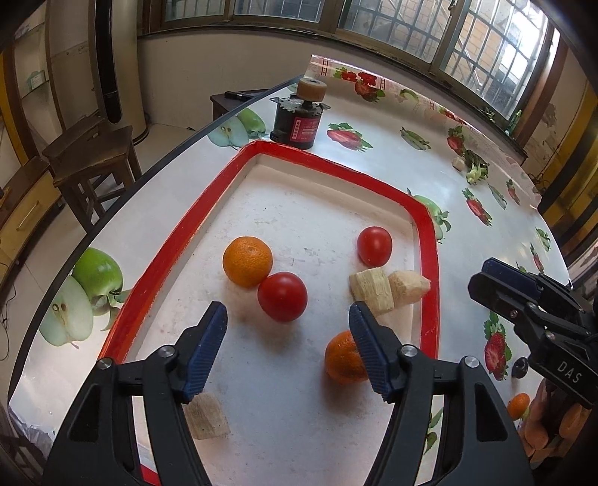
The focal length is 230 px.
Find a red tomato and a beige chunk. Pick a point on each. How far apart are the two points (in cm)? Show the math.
Red tomato: at (283, 292), depth ≈ 13.8 cm
Beige chunk: at (407, 286), depth ≈ 15.6 cm
Offset across the image ≈ 9.4 cm
Depth offset = 15.6 − 13.8 = 1.8 cm
Total distance = √(offset across the image² + depth offset²) = √(9.4² + 1.8²) = 9.6 cm
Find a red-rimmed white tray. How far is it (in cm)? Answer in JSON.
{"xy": [299, 427], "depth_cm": 11.4}
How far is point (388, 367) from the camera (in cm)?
6.7
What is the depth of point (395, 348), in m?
0.076
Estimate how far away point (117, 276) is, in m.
0.141
